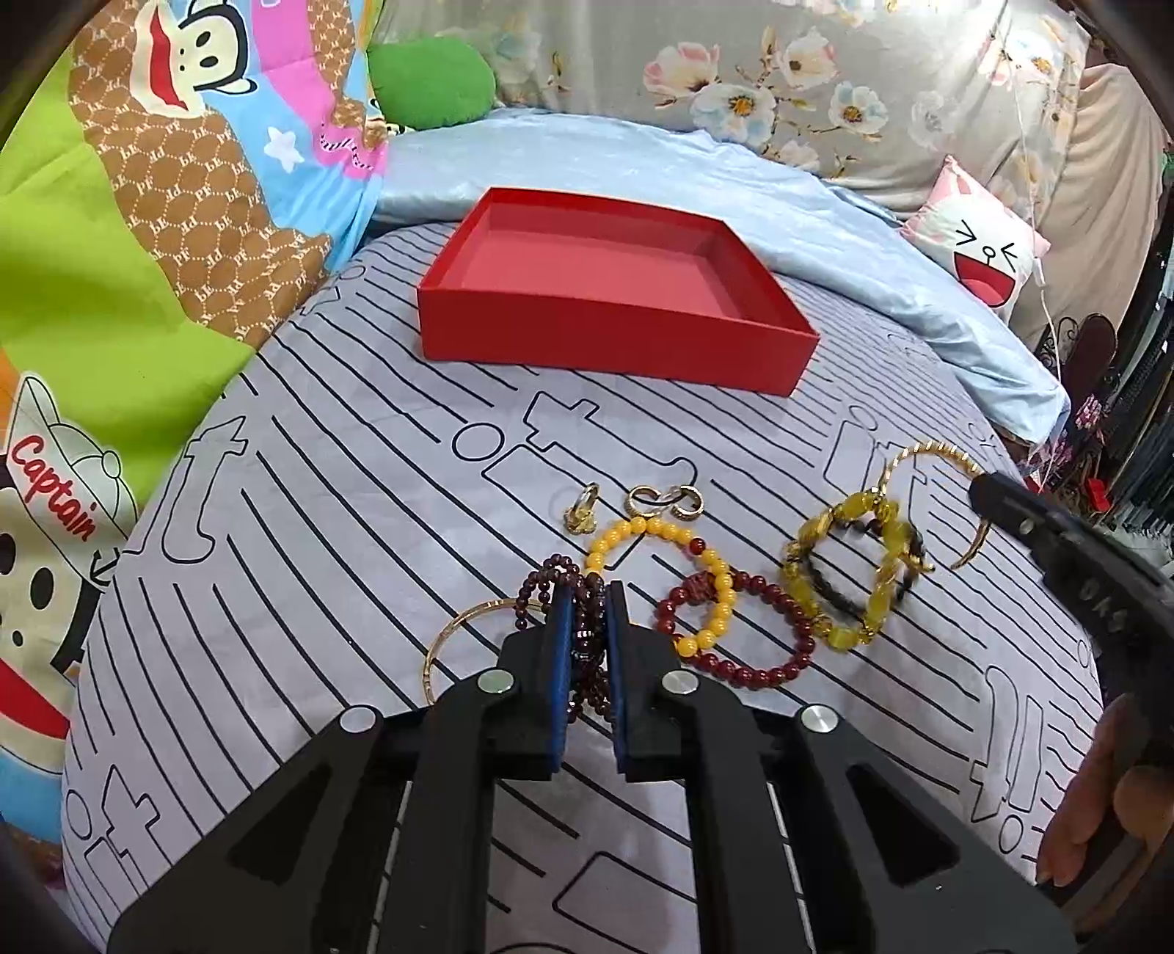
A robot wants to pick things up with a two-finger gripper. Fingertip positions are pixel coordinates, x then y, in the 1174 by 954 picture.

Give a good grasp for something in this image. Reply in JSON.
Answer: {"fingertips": [[826, 481], [905, 630]]}

